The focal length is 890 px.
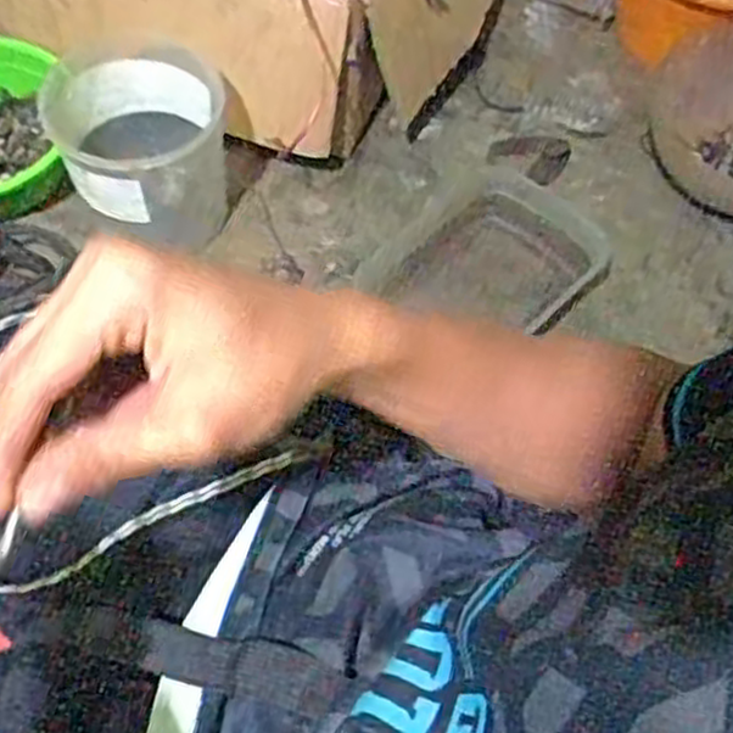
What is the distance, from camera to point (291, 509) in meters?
0.463

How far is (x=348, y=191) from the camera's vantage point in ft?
3.328

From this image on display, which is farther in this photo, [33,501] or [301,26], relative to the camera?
[301,26]

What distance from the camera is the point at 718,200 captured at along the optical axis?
99.2cm

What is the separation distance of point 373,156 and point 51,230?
36.3 cm

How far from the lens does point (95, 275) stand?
280mm

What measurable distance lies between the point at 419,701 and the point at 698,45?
0.952 metres

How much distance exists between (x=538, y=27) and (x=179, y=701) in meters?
1.003

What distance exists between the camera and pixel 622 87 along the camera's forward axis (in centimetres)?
106.5

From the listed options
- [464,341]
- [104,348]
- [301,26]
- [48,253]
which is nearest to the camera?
[104,348]

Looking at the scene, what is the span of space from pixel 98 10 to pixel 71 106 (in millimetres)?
101

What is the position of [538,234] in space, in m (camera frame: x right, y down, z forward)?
(0.193, -0.148, 0.983)

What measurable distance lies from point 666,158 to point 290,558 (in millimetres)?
778

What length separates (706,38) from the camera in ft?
3.387

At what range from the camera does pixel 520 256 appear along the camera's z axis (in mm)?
984

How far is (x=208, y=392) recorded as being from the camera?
0.283 metres

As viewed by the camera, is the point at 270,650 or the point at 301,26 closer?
the point at 270,650

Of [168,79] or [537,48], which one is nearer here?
[168,79]

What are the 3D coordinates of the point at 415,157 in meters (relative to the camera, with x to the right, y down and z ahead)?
(0.058, -0.242, 1.028)

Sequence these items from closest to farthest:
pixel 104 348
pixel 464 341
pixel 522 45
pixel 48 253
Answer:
pixel 104 348
pixel 464 341
pixel 48 253
pixel 522 45

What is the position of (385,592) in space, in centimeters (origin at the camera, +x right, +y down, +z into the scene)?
(0.9, 10.2, 40.1)

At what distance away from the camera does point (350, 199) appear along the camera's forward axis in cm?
101.3

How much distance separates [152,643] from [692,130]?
901mm
